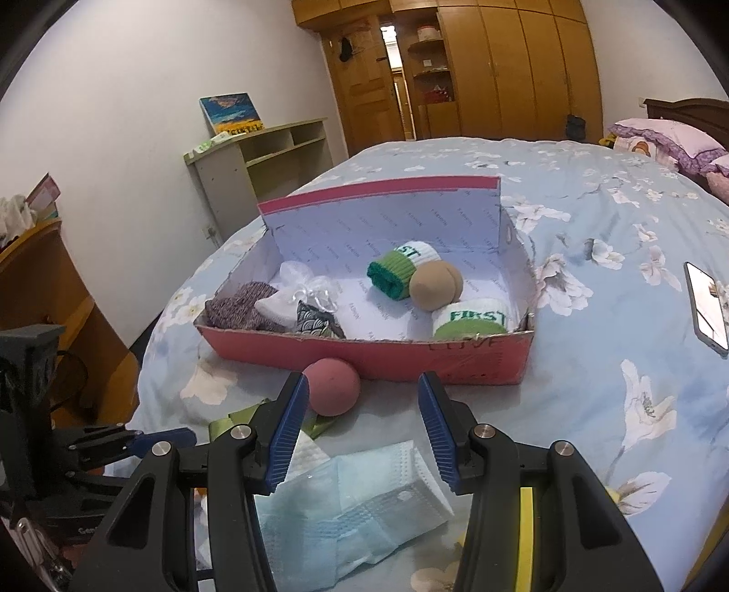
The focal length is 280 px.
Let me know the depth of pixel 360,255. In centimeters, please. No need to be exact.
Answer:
~33 cm
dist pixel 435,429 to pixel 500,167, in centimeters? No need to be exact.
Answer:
~72 cm
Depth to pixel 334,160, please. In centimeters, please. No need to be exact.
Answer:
~294 cm
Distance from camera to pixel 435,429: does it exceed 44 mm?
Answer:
Yes
